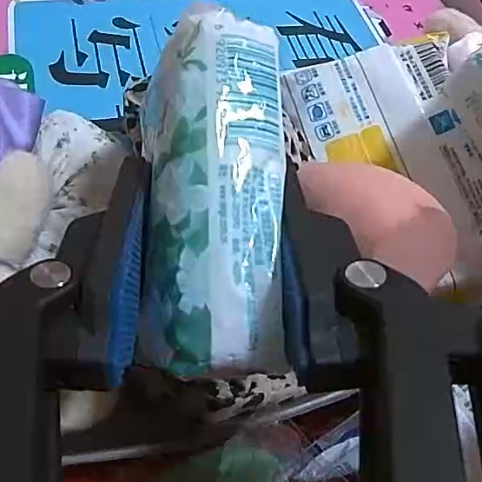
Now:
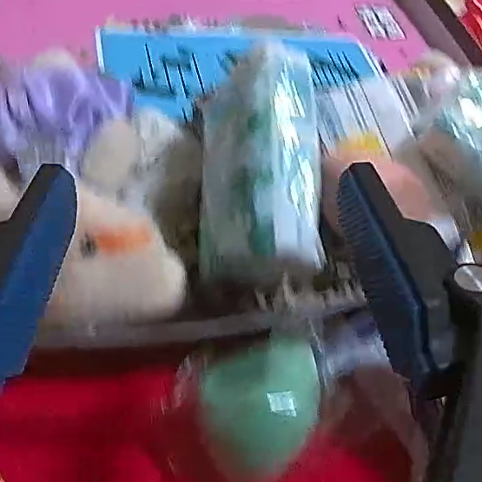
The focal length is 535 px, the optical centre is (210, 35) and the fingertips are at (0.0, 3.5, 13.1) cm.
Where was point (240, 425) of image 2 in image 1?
out of view
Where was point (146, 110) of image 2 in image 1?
[54, 121]
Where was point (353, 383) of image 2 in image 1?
out of view
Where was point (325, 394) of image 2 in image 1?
out of view
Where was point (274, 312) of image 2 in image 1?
[239, 407]
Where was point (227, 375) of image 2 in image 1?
out of view
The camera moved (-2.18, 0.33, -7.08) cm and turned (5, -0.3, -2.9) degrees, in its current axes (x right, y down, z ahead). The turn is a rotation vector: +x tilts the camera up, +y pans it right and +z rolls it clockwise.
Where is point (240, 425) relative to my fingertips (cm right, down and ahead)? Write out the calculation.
Match in image 1: out of view, so can't triangulate
Depth ≈ 13.1 cm
Right of the camera ≈ 0.9 cm
Down from the camera ≈ 11.9 cm
From the fingertips = (right, down, depth) - fingertips = (0.9, 11.9, 13.1) - (0.0, 3.5, 13.1) = (0.9, 8.4, 0.0) cm
Between the fingers? no
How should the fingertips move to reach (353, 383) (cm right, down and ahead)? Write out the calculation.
Match in image 1: out of view, so can't triangulate
Depth ≈ 16.0 cm
Right of the camera ≈ 5.2 cm
Down from the camera ≈ 12.7 cm
From the fingertips = (right, down, depth) - fingertips = (5.2, 12.7, 16.0) - (0.0, 3.5, 13.1) = (5.2, 9.2, 2.9) cm
Between the fingers? no
